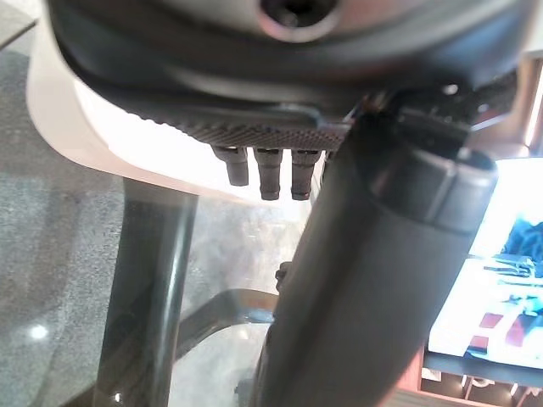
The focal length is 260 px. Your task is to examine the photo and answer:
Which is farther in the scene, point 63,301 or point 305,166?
point 63,301

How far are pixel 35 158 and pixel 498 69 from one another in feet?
2.131

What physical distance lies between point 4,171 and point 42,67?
16.95 inches

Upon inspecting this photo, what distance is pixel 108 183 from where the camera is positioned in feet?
1.919

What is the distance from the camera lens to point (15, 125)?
436mm

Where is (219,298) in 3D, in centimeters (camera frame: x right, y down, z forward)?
(-18.6, 24.5, 74.5)

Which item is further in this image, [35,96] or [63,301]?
[63,301]

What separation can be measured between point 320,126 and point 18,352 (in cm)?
64.7

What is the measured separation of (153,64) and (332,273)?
61 mm

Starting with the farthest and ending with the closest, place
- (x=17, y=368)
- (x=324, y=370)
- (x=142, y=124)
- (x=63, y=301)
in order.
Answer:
(x=63, y=301) > (x=17, y=368) > (x=142, y=124) > (x=324, y=370)

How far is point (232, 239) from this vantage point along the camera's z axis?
775 mm

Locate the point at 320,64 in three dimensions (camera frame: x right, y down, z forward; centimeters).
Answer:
(0.7, -2.9, 5.0)

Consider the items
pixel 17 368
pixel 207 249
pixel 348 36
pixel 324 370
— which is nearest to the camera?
pixel 348 36

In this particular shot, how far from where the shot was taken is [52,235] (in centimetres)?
48.6

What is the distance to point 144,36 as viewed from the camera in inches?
1.76

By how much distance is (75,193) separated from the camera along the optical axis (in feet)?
1.720

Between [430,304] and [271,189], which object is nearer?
[430,304]

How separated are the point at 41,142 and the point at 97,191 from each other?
5.10 inches

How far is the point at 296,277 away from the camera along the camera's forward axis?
8.2cm

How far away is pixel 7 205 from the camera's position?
42.7 centimetres

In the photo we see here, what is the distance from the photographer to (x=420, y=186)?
41mm

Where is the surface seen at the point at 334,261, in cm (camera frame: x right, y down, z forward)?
(1.3, 1.2, 6.5)

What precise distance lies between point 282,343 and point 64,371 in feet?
2.127
